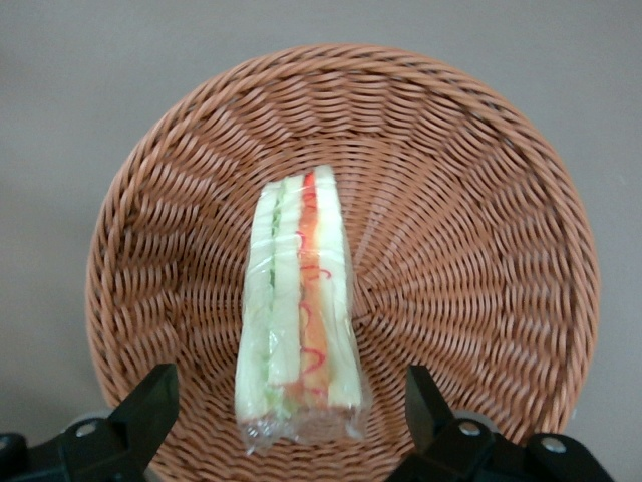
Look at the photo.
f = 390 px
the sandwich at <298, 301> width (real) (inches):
2.0
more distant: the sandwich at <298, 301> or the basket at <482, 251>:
basket
